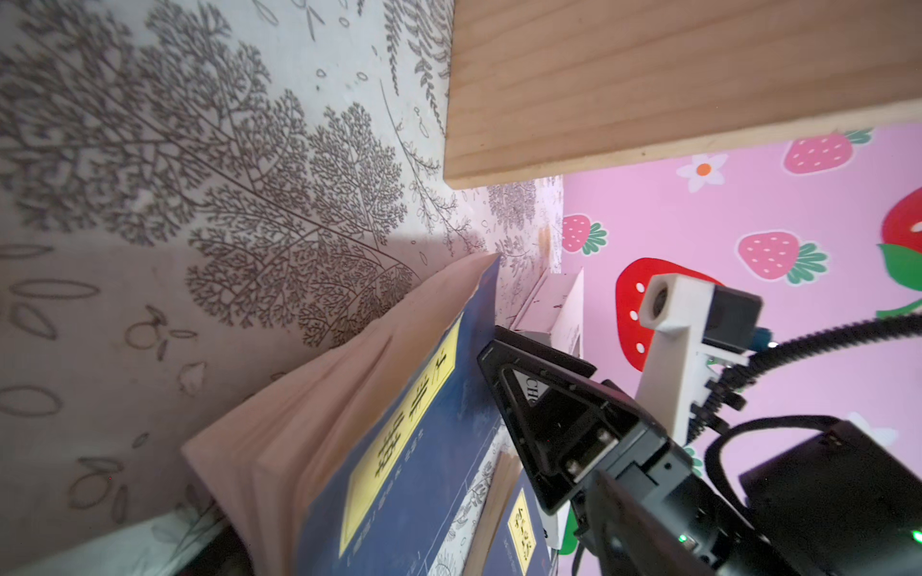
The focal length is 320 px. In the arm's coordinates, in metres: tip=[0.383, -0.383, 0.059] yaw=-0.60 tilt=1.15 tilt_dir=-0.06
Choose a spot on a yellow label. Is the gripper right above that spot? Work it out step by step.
Yellow label: pixel (411, 416)
Spot straight below the gripper: (330, 457)
Gap right in the picture: about 0.010 m
Gap up in the picture: about 0.014 m
Picture right, in the arm's axes = (cos(yaw), sin(yaw)) = (cos(-0.60), sin(-0.60)) = (0.825, -0.565)
Picture up, in the arm's axes = (-sin(yaw), cos(yaw)) = (0.565, 0.825)
Move = gap right * picture right + gap up * picture up = 0.010 * (0.825, -0.565) + 0.014 * (0.565, 0.825) = (0.016, 0.006) m
New position = tip + move = (0.383, -0.383) + (0.016, 0.006) = (0.399, -0.377) m
Distance to move = sqrt(0.016^2 + 0.006^2) = 0.017 m
Lined up (within 0.02 m)? 0.017 < 0.02, so yes
